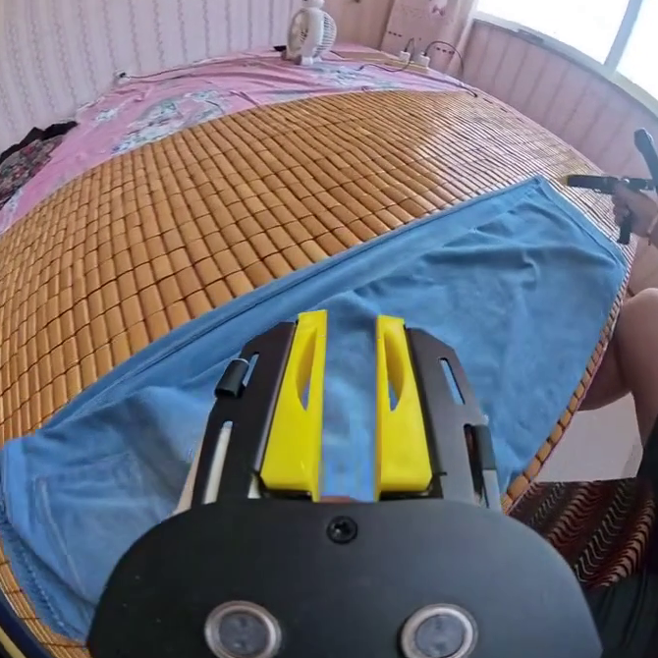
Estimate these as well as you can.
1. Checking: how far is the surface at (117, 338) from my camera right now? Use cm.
30
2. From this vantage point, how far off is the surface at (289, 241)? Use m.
0.38
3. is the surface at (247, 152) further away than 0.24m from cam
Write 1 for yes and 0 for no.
1
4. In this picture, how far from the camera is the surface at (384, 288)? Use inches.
13
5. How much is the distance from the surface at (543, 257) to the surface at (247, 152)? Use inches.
24
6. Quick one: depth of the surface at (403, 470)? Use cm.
6
